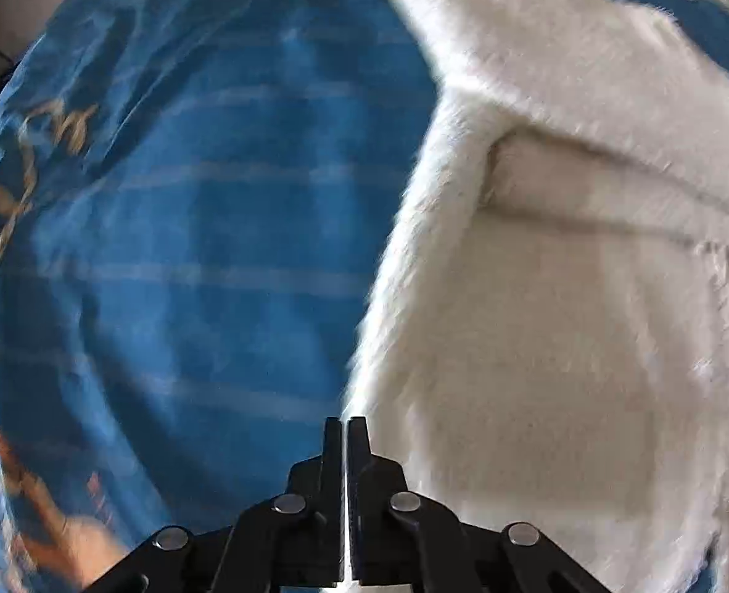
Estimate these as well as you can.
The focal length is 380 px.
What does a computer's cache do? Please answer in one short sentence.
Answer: A cache keeps frequently used data close at hand so the computer can get to it faster.
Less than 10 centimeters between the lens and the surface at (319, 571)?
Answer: yes
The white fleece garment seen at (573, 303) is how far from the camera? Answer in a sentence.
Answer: In camera coordinates, the white fleece garment seen at (573, 303) has a depth of 16 centimeters.
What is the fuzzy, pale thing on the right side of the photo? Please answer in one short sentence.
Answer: It is a piece of soft, cream-colored fabric that looks like a fleece garment.
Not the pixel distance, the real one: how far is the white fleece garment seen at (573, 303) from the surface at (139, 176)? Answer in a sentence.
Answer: Measured point to point, the white fleece garment seen at (573, 303) and the surface at (139, 176) are 26 centimeters apart.
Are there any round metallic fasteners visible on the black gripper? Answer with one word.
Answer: Yes
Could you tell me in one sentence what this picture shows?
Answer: A black robotic gripper is positioned over a fuzzy off-white cloth item lying on blue fabric with faint pale stripes.
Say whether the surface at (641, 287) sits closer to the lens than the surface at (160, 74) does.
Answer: yes
